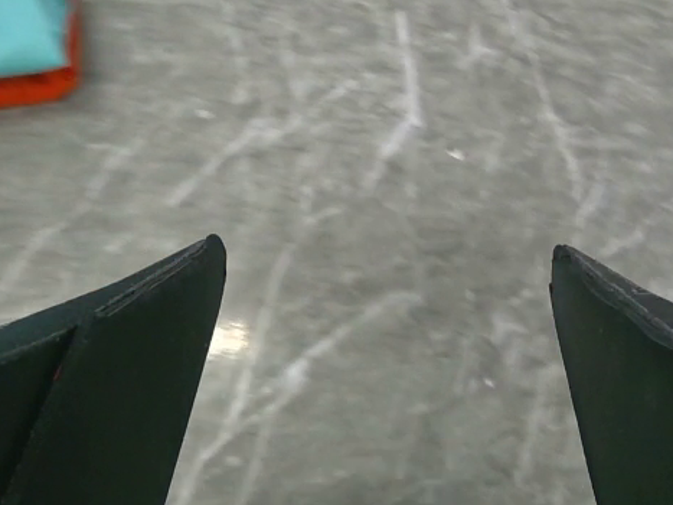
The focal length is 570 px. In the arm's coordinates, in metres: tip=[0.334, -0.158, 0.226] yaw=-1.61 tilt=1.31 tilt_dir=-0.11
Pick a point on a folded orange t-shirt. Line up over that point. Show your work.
Folded orange t-shirt: pixel (15, 87)
Spot straight below the gripper: (305, 356)
Error right in the image: about -0.188 m
Error up in the image: about 0.144 m
Image right, in the arm's axes = (cos(yaw), sin(yaw)) = (cos(-1.61), sin(-1.61)) = (-0.039, -0.999)
Image up, in the arm's axes = (-sin(yaw), cos(yaw)) = (0.999, -0.039)
Move = error right * image right + error up * image up = -0.188 * (-0.039, -0.999) + 0.144 * (0.999, -0.039) = (0.151, 0.182) m
Target = tip + move = (0.334, -0.158) + (0.151, 0.182) = (0.485, 0.024) m
Distance to move = sqrt(0.151^2 + 0.182^2) = 0.236 m
Already lined up (within 0.02 m)? 0.236 >= 0.02, so no
